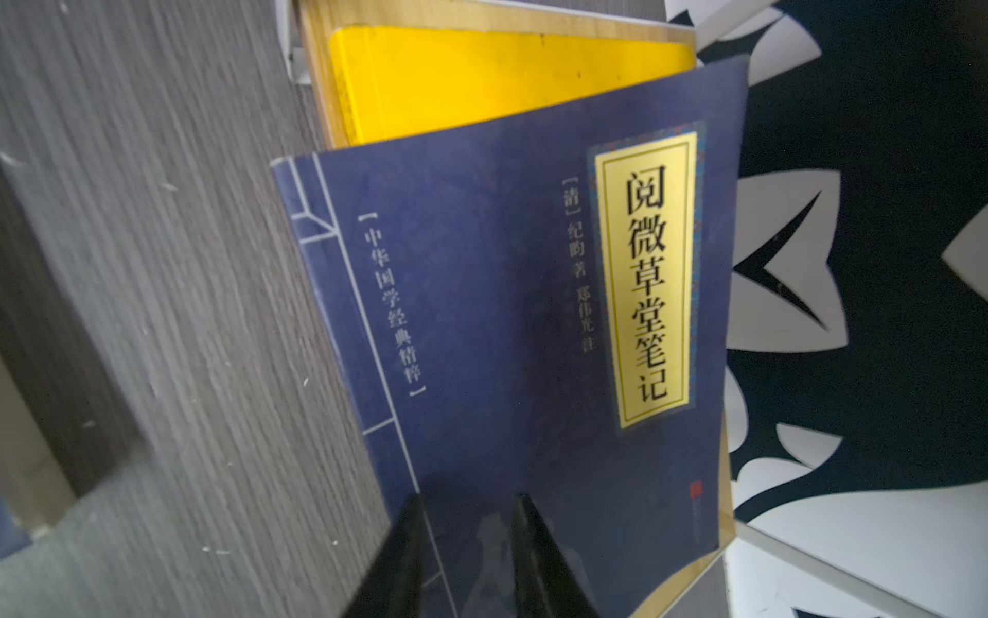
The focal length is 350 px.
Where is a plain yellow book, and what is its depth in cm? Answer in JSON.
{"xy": [420, 80], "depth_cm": 10.1}
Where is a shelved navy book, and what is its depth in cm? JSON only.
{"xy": [516, 250], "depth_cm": 9.5}
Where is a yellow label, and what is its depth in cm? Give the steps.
Location: (646, 174)
Endpoints: (645, 143), (665, 410)
Size in pixels = √((665 - 645)² + (410 - 143)²) = 268 px
Actual size ≈ 8.6 cm
Distance = focal length · actual size / size in pixels = 350 · 8.6 / 268 = 11.2 cm
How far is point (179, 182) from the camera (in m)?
0.118
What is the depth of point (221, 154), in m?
0.123
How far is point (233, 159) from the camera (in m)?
0.124
